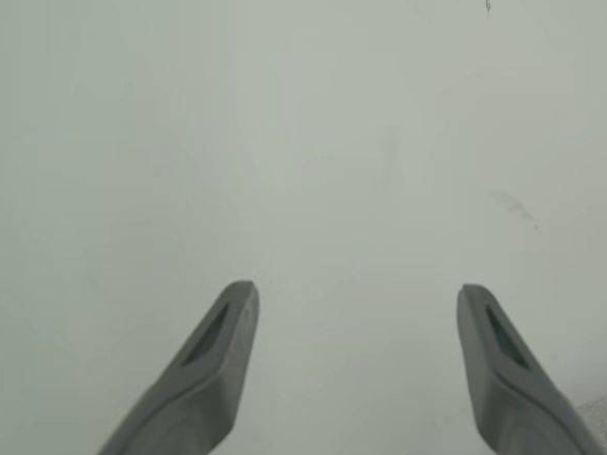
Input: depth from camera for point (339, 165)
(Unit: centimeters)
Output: About 45.3 centimeters
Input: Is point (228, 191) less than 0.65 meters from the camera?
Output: Yes
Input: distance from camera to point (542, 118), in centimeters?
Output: About 39.8 centimeters
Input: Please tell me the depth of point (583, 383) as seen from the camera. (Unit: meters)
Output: About 0.454 meters
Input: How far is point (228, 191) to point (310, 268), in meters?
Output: About 0.106 meters
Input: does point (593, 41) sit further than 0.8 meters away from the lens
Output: No
